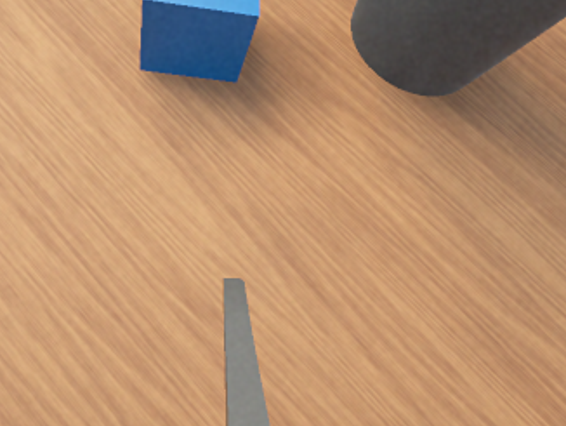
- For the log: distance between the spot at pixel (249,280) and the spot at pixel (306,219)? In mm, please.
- Estimated: 33 millimetres.
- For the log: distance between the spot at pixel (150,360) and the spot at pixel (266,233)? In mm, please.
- Estimated: 60 millimetres.
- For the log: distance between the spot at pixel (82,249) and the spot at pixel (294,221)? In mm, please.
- Estimated: 78 millimetres.
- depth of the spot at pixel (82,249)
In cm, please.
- 17.1 centimetres or so.
